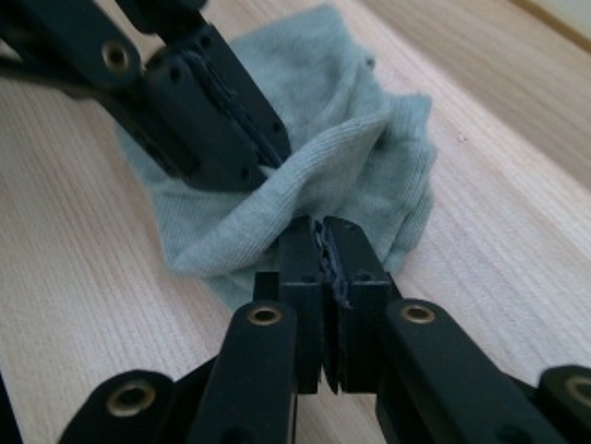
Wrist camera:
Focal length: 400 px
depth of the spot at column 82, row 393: 11 cm.
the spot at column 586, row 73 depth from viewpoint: 14 cm.
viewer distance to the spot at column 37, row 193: 14 cm.
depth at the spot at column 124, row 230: 13 cm.
